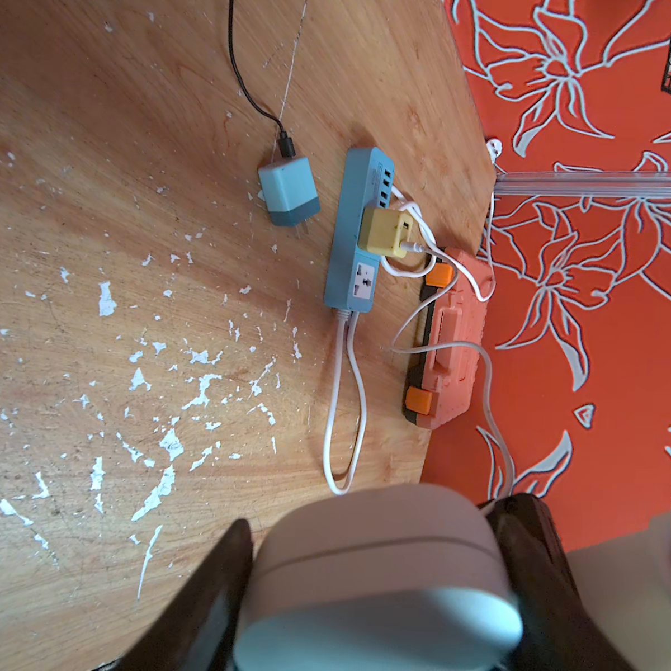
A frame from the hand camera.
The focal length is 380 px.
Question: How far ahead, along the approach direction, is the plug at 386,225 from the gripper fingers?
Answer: The plug at 386,225 is 30.6 cm ahead.

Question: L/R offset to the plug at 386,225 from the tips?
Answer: Roughly 1.4 cm right for the plug at 386,225.

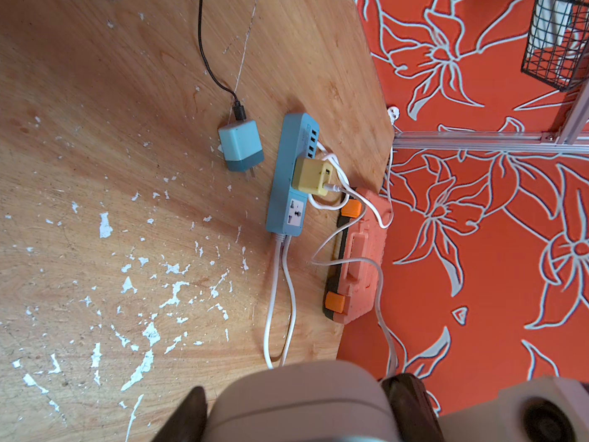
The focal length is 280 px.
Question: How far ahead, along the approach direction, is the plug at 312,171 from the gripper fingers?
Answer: The plug at 312,171 is 30.2 cm ahead.

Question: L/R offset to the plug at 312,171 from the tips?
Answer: Roughly 2.1 cm right for the plug at 312,171.

